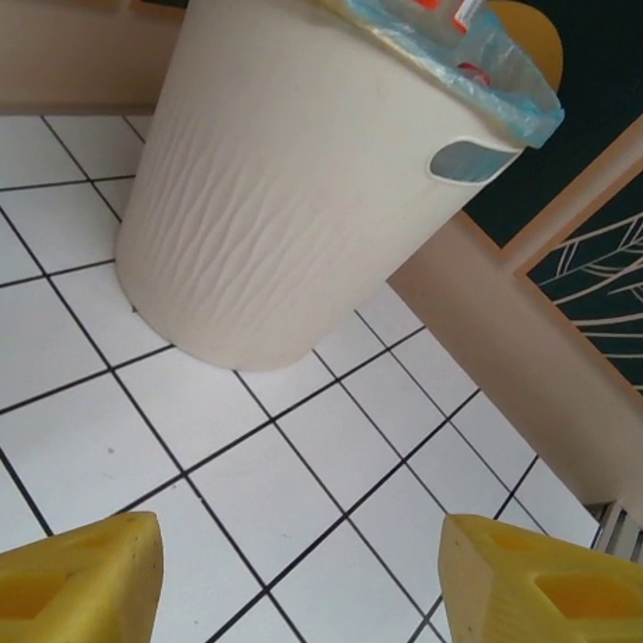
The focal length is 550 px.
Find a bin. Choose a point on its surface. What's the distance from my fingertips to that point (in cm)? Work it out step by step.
Where the fingertips would meet: at (300, 540), depth ~ 9.4 cm
Bin: at (305, 157), depth ~ 32.7 cm
Ahead = object depth - fingertip depth = 32.7 - 9.4 = 23.3 cm
Right of the fingertips ~ 0.6 cm
Down from the fingertips ~ -14.2 cm
Straight-line distance = sqrt(ahead**2 + right**2 + down**2) = sqrt(23.3**2 + 0.6**2 + (-14.2)**2) = 27.3 cm
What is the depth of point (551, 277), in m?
0.647
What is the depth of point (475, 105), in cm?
29.2
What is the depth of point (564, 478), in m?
0.704
